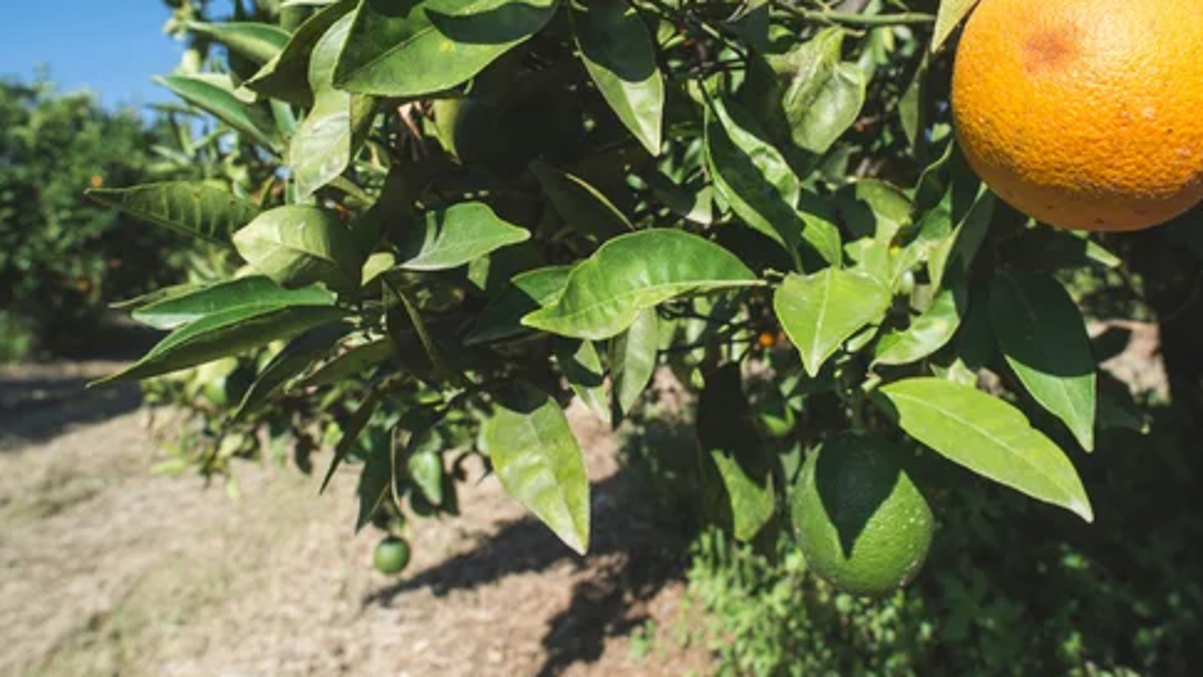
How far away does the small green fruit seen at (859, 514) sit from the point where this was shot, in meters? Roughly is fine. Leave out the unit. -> 0.34
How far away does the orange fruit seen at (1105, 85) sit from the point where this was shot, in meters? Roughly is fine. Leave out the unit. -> 0.28
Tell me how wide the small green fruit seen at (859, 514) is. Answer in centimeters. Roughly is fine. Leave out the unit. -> 4
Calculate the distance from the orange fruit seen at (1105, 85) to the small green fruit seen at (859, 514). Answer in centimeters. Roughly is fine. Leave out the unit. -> 16
